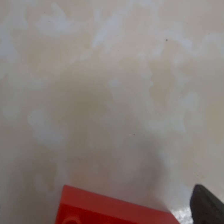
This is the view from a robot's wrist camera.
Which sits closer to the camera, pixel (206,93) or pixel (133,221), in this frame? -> pixel (133,221)
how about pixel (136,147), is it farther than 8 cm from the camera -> yep
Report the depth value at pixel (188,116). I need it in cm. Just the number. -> 12.2
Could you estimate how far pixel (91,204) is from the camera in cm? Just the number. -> 10.1
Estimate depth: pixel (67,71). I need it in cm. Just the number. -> 11.1
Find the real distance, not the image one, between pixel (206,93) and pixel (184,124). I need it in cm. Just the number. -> 2.2
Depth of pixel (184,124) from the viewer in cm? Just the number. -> 12.2
